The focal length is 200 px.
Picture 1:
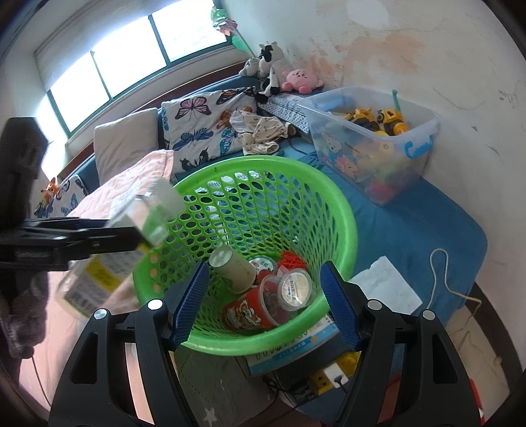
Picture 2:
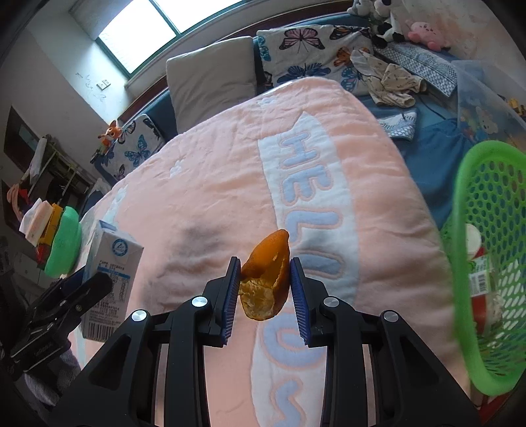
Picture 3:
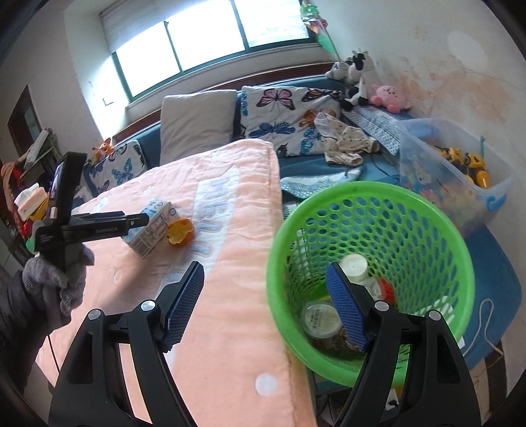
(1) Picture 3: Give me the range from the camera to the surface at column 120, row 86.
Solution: 144.2 centimetres.
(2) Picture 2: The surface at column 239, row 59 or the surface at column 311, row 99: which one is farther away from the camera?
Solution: The surface at column 239, row 59.
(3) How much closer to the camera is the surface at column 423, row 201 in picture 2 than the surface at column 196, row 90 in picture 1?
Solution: 110.4 centimetres.
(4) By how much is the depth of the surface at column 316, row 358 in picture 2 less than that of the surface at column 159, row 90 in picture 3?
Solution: 140.9 centimetres.
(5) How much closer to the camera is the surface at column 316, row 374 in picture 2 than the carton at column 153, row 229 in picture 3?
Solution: 19.0 centimetres.
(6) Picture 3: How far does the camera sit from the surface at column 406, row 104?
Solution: 73.0 centimetres.
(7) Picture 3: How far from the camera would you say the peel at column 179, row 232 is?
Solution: 29.8 centimetres.
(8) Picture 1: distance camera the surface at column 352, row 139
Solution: 50.0 centimetres.
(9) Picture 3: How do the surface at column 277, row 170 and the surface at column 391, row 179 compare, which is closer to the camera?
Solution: The surface at column 277, row 170.
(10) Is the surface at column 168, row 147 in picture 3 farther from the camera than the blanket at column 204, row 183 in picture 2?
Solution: Yep.
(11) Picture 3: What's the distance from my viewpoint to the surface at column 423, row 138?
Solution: 58.1 centimetres.
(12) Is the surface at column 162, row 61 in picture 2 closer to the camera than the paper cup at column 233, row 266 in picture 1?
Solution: Nope.
